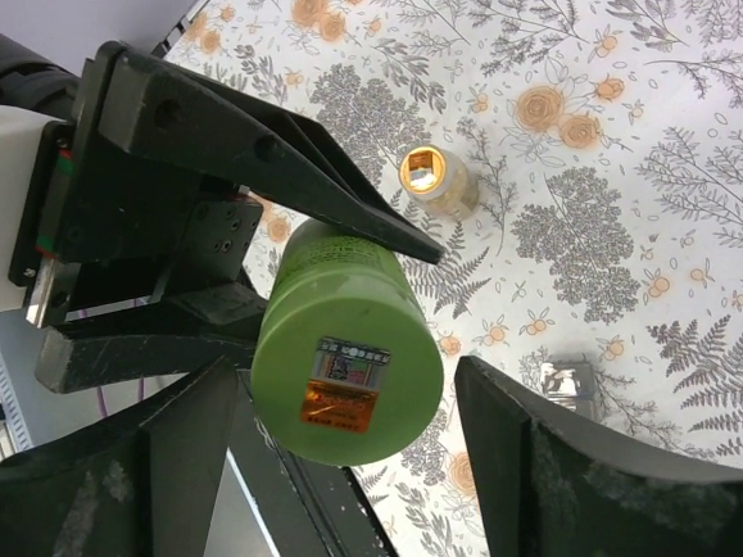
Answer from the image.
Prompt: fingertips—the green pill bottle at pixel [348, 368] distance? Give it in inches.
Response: 1.0

